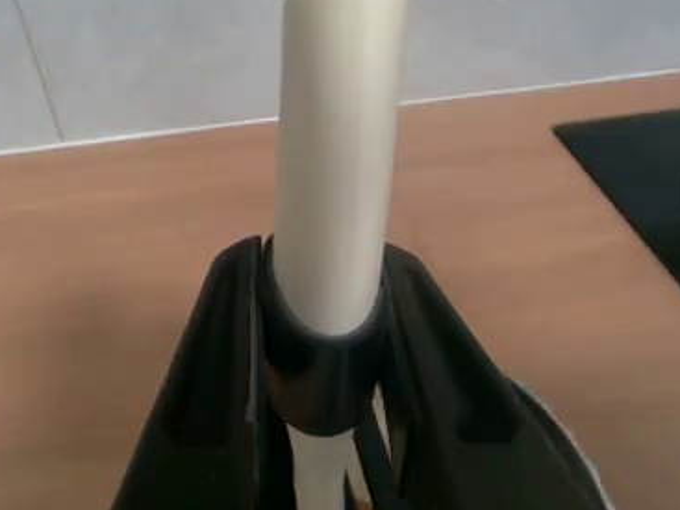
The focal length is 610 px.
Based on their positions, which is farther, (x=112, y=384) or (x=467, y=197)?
(x=467, y=197)

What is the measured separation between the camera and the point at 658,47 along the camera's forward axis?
2.290 feet

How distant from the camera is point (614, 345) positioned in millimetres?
442

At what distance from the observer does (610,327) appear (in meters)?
0.453

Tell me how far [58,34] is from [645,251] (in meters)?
0.544

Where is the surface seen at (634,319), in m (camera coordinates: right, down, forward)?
(0.213, 0.048, 0.458)

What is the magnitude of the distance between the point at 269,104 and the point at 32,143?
10.06 inches

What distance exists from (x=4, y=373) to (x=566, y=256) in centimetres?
43.8

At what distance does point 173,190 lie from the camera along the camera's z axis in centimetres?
56.4

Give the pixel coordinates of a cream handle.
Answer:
(341,136)

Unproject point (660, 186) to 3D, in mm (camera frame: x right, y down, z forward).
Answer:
(274, -58, 549)

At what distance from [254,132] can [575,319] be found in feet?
1.196

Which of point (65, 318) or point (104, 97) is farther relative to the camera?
point (104, 97)

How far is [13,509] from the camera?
346 millimetres

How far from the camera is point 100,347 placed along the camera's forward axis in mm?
434

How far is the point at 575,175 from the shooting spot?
566mm

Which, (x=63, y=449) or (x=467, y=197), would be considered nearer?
(x=63, y=449)

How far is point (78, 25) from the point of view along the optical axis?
0.540m
